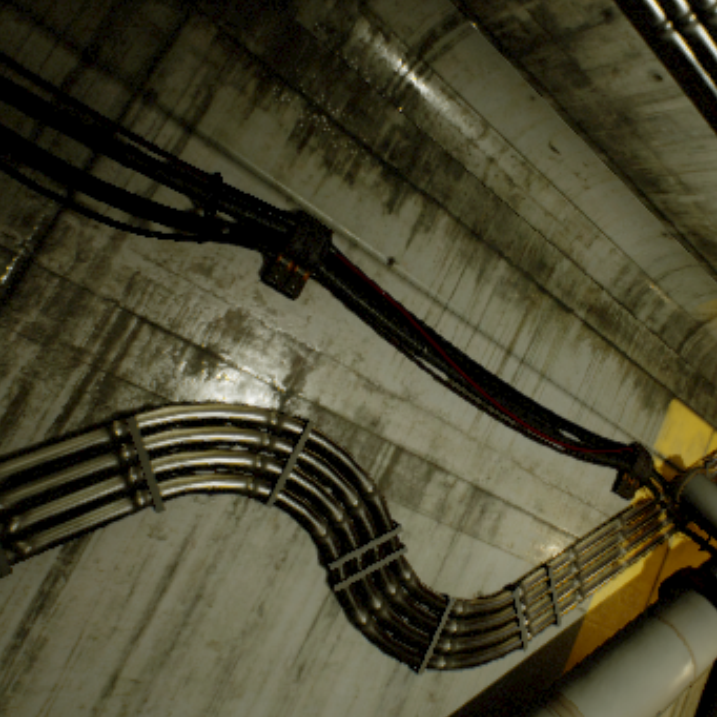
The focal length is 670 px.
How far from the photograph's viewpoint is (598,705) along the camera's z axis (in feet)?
12.9

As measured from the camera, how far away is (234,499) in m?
3.40

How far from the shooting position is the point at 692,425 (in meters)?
5.10

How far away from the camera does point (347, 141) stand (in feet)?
11.2

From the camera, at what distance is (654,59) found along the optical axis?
2782 mm

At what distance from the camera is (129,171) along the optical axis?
297 cm

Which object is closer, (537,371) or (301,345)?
(301,345)

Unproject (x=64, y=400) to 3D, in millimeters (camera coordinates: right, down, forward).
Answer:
(-1207, 164, 2990)

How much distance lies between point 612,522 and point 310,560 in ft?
7.60

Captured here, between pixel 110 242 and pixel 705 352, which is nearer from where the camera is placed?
pixel 110 242

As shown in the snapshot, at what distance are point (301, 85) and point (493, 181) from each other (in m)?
1.25

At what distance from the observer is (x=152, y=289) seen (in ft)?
10.1

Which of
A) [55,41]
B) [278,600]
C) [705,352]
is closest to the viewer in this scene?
[55,41]

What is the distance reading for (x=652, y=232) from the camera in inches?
163

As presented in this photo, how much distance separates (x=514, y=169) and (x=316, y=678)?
306 centimetres

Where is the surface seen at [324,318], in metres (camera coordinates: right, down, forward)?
(-0.16, -0.21, 3.49)

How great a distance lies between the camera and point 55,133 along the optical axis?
9.29 feet

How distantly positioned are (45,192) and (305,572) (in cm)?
219

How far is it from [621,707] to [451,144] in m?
3.46

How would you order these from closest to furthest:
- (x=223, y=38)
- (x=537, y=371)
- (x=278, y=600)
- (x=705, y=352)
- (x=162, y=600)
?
(x=223, y=38) → (x=162, y=600) → (x=278, y=600) → (x=537, y=371) → (x=705, y=352)

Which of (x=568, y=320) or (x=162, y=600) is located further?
(x=568, y=320)

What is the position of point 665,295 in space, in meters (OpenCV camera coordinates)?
(2.22, -0.46, 4.60)

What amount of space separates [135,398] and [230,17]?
176cm
